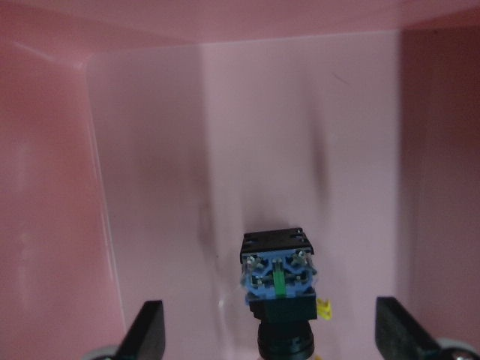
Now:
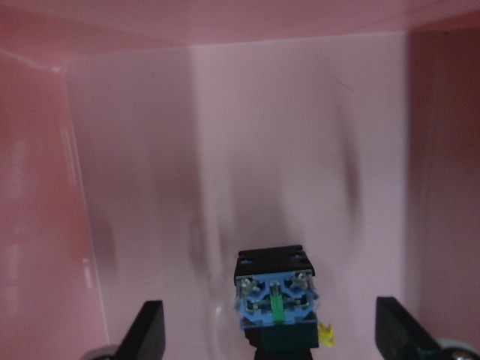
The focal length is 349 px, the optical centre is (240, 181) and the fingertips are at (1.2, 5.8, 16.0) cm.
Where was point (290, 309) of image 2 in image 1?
[291, 284]
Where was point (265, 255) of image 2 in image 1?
[268, 236]
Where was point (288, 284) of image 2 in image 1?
[289, 261]
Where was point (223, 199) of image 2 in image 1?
[230, 187]
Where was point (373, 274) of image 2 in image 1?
[367, 254]
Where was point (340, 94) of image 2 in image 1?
[338, 89]
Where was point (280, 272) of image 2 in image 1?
[282, 250]
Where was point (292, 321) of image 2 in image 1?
[292, 295]
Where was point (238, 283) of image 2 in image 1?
[243, 260]
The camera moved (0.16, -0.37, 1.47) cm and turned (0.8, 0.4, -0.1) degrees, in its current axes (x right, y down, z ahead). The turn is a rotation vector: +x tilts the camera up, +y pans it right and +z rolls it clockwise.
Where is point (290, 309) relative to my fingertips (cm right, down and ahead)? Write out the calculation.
Same point in image 1: (291, 284)
Lens distortion: small
Corrected for the turn = (291, 284) rotated by (-0.8, -0.4, 0.1) degrees = (289, 289)
Disparity in y = 289 − 309 = -20 px
Pixels from centre = 289 − 181 = 108 px
Depth = (focal length × move down − pixels from centre × move ahead) / disparity = (349 × (-0.37) − 108 × 1.47) / (-20) = (-129.13 − 158.76) / (-20) = -287.89 / (-20) = 14.4 cm
Right of the camera = (x − centre x) × depth / focal length = (290 − 240) × 14.4 / 349 = 2.1 cm
Down from the camera = (y − centre y) × depth / focal length = (309 − 181) × 14.4 / 349 = 5.3 cm
From the fingertips = (right, down, depth) − fingertips = (2.1, 5.3, 14.4) − (1.2, 5.8, 16.0) = (0.9, -0.5, -1.6) cm
Between the fingers? yes
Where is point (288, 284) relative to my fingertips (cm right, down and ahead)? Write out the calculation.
Same point in image 1: (289, 261)
Lens distortion: small
Corrected for the turn = (289, 261) rotated by (-0.8, -0.4, 0.1) degrees = (287, 266)
Disparity in y = 266 − 284 = -18 px
Pixels from centre = 266 − 181 = 85 px
Depth = (focal length × move down − pixels from centre × move ahead) / disparity = (349 × (-0.37) − 85 × 1.47) / (-18) = (-129.13 − 124.95) / (-18) = -254.08 / (-18) = 14.1 cm
Right of the camera = (x − centre x) × depth / focal length = (288 − 240) × 14.1 / 349 = 1.9 cm
Down from the camera = (y − centre y) × depth / focal length = (284 − 181) × 14.1 / 349 = 4.2 cm
From the fingertips = (right, down, depth) − fingertips = (1.9, 4.2, 14.1) − (1.2, 5.8, 16.0) = (0.7, -1.6, -1.9) cm
Between the fingers? maybe
